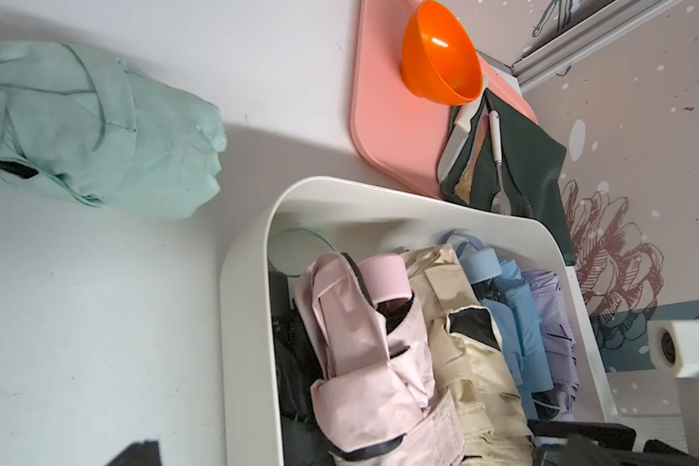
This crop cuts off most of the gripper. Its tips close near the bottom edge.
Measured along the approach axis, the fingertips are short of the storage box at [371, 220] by 237 millimeters.
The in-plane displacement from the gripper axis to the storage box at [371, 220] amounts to 8 millimeters to the right and 63 millimeters down.
